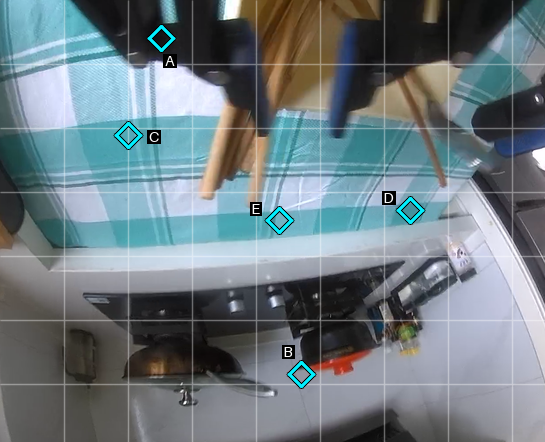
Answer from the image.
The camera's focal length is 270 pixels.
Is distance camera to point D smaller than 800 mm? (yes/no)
Yes.
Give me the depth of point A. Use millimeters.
63 mm.
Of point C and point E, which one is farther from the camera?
Point E.
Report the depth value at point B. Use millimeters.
864 mm.
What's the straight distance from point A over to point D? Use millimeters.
574 mm.
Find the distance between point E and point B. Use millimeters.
697 mm.
